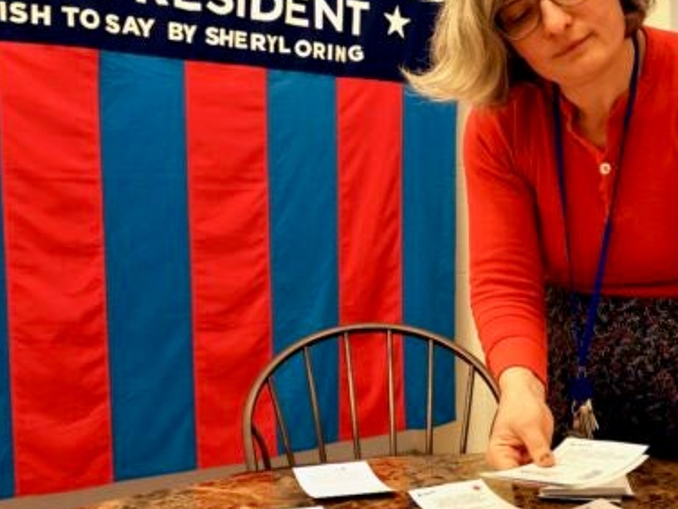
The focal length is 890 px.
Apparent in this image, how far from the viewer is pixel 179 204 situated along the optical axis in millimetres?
2611

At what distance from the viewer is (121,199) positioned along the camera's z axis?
99.6 inches

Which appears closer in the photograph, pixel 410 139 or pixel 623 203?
pixel 623 203

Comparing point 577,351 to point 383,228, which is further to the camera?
point 383,228

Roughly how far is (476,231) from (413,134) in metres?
1.72

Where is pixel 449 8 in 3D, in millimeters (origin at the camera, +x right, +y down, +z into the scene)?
(152, -337, 1212)

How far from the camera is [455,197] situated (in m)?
3.09

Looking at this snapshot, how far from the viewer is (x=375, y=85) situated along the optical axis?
2.91 metres

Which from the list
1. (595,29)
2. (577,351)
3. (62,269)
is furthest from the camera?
(62,269)

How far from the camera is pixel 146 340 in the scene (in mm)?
2558

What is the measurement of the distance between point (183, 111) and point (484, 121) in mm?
1455

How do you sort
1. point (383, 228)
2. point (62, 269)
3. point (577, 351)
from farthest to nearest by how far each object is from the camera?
point (383, 228) → point (62, 269) → point (577, 351)

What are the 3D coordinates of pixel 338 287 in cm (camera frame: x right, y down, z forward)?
(0, 11, 283)

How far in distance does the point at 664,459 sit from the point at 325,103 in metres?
1.81

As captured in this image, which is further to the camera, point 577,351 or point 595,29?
point 577,351

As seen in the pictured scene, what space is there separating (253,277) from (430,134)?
80cm

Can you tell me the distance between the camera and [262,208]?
2721 mm

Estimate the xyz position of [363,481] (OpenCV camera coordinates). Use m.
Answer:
(0.04, 0.32, 1.28)

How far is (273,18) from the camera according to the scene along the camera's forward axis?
2.74m

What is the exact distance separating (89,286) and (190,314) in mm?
284

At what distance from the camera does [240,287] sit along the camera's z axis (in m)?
2.68

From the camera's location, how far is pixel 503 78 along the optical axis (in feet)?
4.20

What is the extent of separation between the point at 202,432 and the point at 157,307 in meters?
0.38
